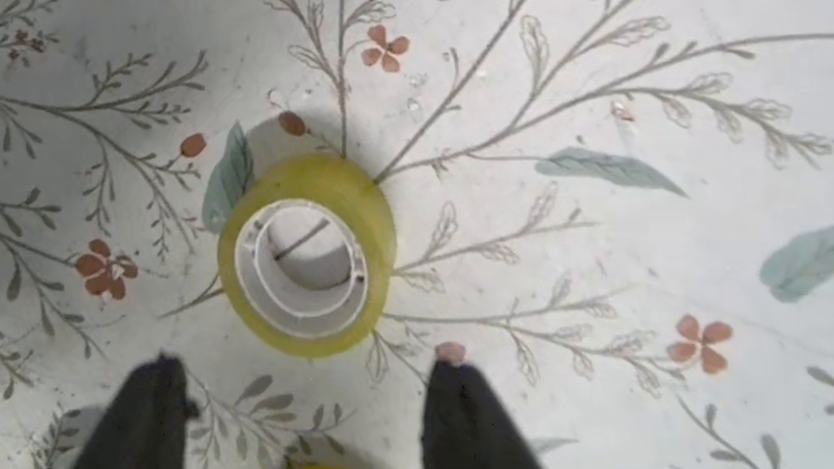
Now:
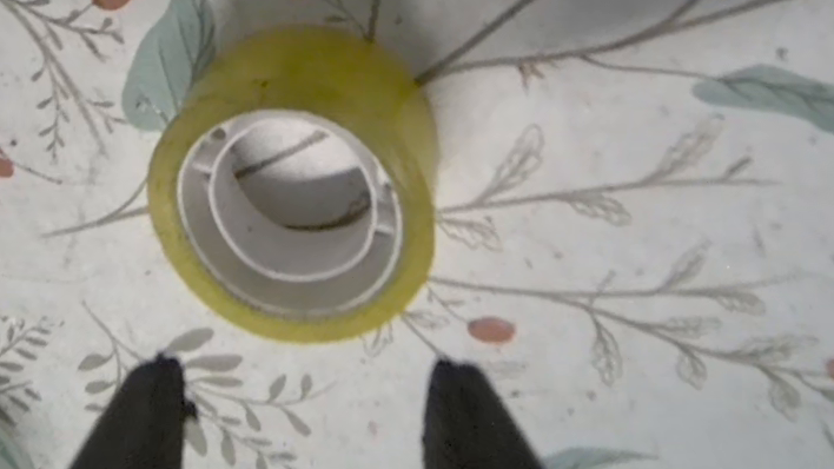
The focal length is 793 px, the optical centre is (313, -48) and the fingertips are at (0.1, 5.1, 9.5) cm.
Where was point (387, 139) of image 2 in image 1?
[353, 214]
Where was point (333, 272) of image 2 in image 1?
[335, 307]
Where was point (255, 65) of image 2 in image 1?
[275, 177]
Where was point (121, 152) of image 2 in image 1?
[203, 251]
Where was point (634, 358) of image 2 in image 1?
[545, 362]
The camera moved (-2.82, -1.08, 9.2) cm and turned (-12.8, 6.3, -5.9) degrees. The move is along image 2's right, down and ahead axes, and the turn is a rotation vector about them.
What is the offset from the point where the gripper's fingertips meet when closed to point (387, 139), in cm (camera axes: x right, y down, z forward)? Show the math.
Match in image 1: (353, 214)
Lens distortion: small
Without the rotation = (353, 214) rotated by (12.8, -6.3, 5.9) degrees = (249, 27)
Disparity in x = 249 - 387 = -138 px
Pixels from centre = 249 - 313 = -64 px
Depth = (focal length × move right - pixels from centre × move ahead) / disparity = (793 × (-2.82) - (-64) × 9.2) / (-138) = (-2236.26 - (-588.8)) / (-138) = -1647.46 / (-138) = 11.9 cm
Right of the camera ≈ 1.1 cm
Down from the camera ≈ 2.6 cm
Offset = (right, down, depth) - fingertips = (1.1, 2.6, 11.9) - (0.1, 5.1, 9.5) = (1.0, -2.5, 2.4) cm
Between the fingers? no
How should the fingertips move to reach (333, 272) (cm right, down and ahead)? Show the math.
Match in image 1: (335, 307)
Lens distortion: small, but non-square pixels can throw off triangulation
Depth ≈ 13.0 cm
Right of the camera ≈ 0.3 cm
Down from the camera ≈ 4.9 cm
Offset = (right, down, depth) - fingertips = (0.3, 4.9, 13.0) - (0.1, 5.1, 9.5) = (0.2, -0.2, 3.5) cm
Between the fingers? no
